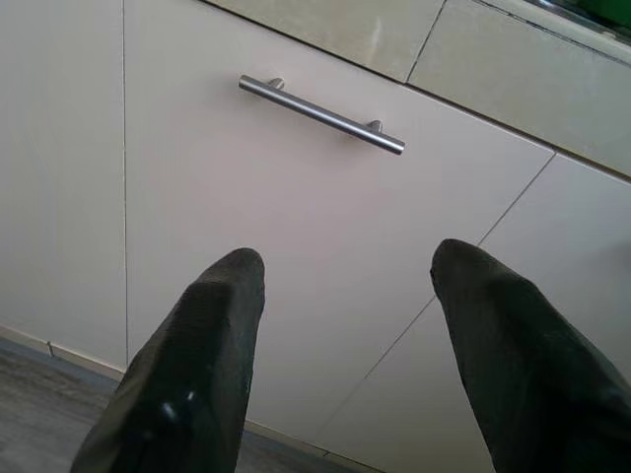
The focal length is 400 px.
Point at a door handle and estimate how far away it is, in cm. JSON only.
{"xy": [320, 114], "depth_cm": 33.5}
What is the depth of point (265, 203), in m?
0.438
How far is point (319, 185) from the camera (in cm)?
40.6
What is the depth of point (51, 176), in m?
0.491
